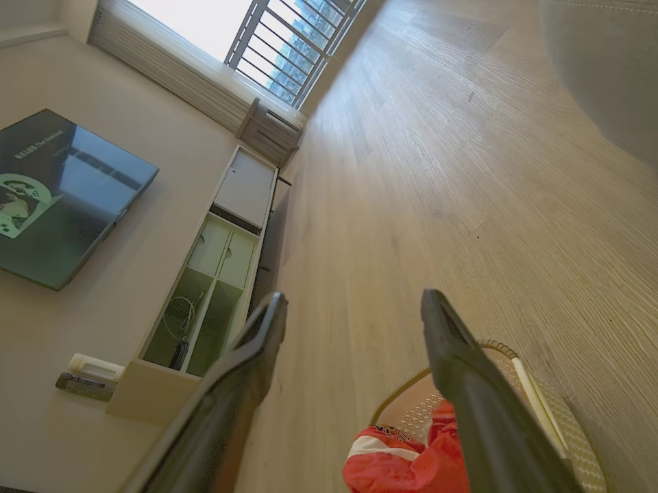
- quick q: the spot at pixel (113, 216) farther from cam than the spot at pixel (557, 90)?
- Yes.
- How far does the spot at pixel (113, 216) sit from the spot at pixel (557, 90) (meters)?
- About 2.07 metres.
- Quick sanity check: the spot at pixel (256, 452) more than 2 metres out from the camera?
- No.
